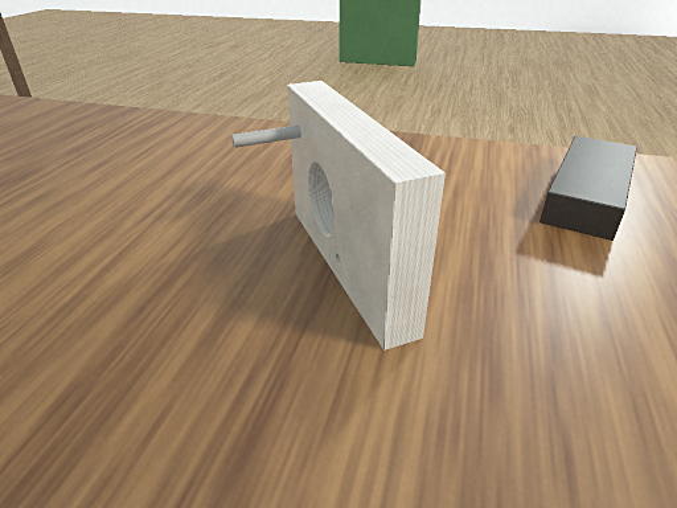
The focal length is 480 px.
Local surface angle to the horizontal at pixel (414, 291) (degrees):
90
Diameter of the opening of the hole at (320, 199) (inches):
1.8
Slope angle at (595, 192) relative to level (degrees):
0
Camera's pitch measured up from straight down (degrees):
55
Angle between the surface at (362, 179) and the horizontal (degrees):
90
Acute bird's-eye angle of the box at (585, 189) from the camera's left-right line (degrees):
60
